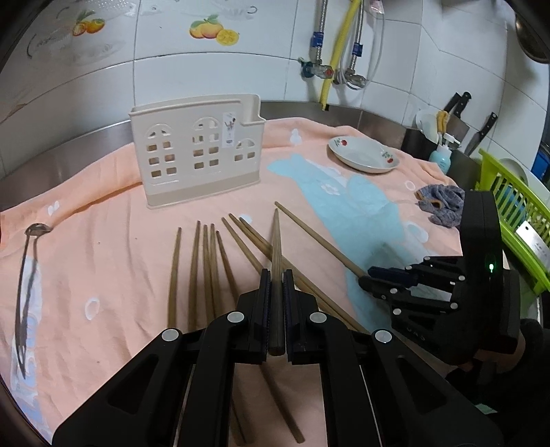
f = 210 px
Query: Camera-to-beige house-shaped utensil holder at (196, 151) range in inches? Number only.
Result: 10.1
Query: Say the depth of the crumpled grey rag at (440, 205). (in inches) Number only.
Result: 13.3
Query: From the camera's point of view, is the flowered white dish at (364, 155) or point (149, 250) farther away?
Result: flowered white dish at (364, 155)
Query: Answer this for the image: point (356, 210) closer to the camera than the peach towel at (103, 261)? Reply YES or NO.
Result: NO.
